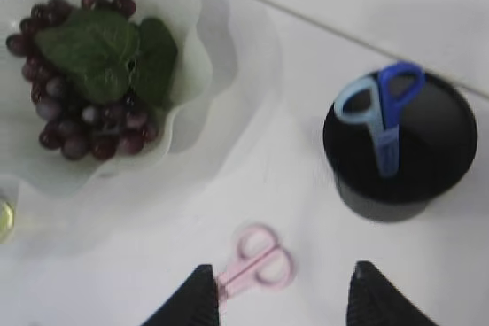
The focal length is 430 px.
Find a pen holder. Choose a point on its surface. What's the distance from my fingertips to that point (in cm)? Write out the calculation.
Where the fingertips would meet: at (281, 275), depth ≈ 12.1 cm
Pen holder: at (438, 123), depth ≈ 27.4 cm
Forward = object depth - fingertip depth = 27.4 - 12.1 = 15.3 cm
Right of the fingertips ≈ 9.7 cm
Down from the fingertips ≈ -6.4 cm
Distance = √(forward² + right² + down²) = √(15.3² + 9.7² + (-6.4)²) = 19.2 cm
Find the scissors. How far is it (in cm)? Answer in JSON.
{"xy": [381, 117], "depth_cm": 25.8}
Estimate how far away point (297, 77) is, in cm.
37.1
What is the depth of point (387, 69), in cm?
23.4
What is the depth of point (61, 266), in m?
0.368
